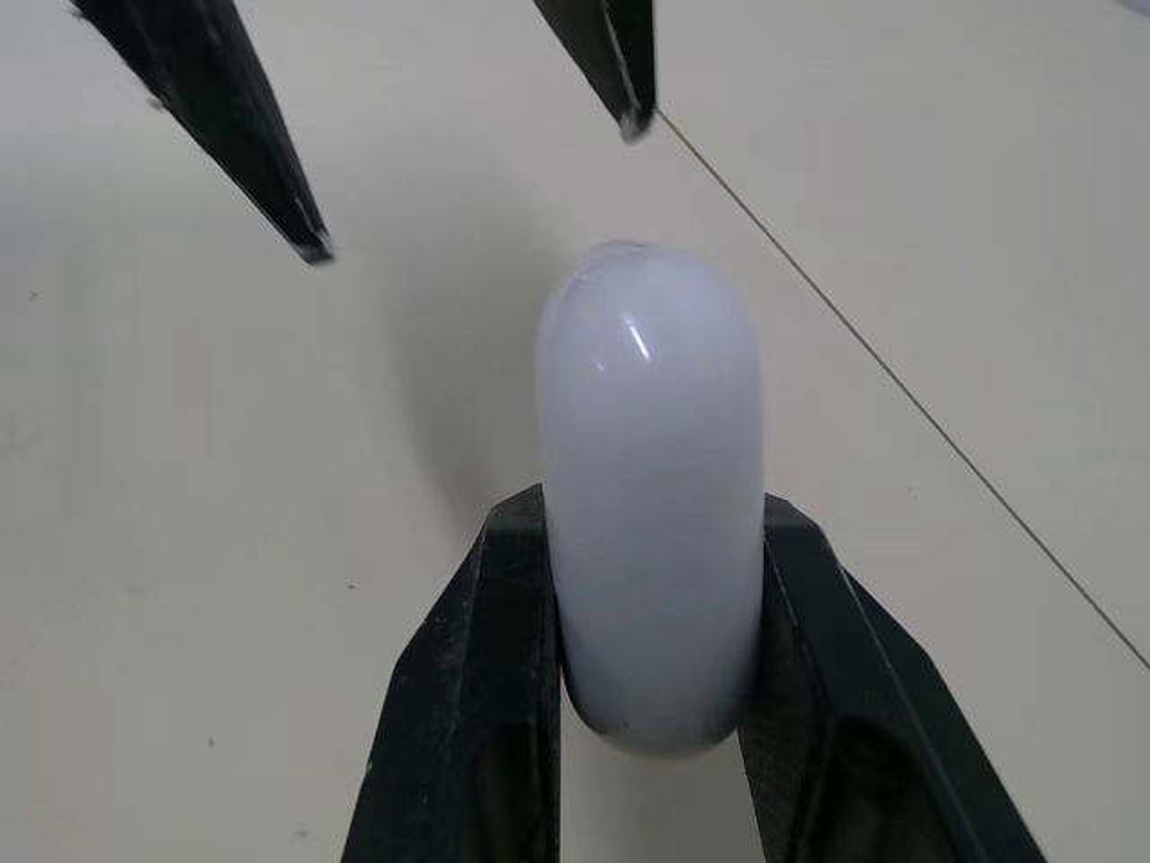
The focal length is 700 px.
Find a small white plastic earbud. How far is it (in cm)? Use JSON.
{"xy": [649, 387], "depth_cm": 6.1}
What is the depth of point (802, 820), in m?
0.062
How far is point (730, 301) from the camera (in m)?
0.069
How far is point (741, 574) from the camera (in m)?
0.066
